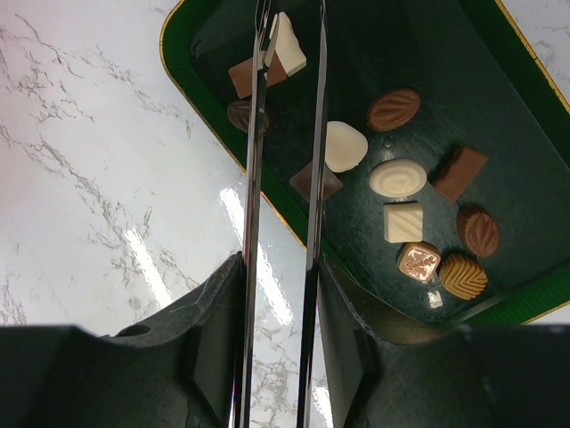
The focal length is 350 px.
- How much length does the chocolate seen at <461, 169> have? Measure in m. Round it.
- 0.03 m
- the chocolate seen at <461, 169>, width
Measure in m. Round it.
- 0.02 m
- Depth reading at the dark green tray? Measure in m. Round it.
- 0.22 m
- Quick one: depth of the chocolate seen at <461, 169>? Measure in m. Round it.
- 0.22 m
